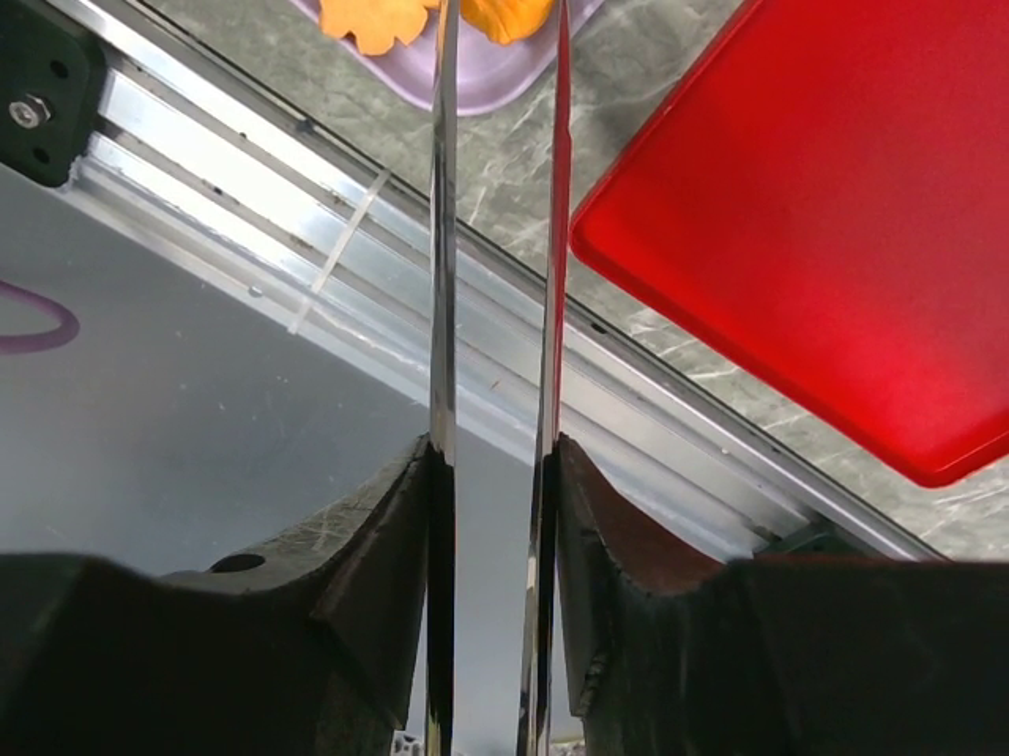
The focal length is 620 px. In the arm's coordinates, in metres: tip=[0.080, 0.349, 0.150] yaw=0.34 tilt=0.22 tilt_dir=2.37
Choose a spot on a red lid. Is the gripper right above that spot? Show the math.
Red lid: pixel (807, 205)
Going straight down, the gripper lands at: (539, 212)
Offset right in the image ≈ 0.105 m
Offset up in the image ≈ 0.007 m
Image right, in the arm's axes = (cos(yaw), sin(yaw)) = (cos(0.34), sin(0.34)) = (0.943, 0.333)
Image up, in the arm's axes = (-sin(yaw), cos(yaw)) = (-0.333, 0.943)
Move = offset right × image right + offset up × image up = 0.105 × (0.943, 0.333) + 0.007 × (-0.333, 0.943) = (0.097, 0.042) m
New position = tip + move = (0.080, 0.349) + (0.097, 0.042) = (0.177, 0.391) m
Distance to move = √(0.097² + 0.042²) = 0.106 m
Lined up (within 0.02 m)? 0.106 ≥ 0.02, so no
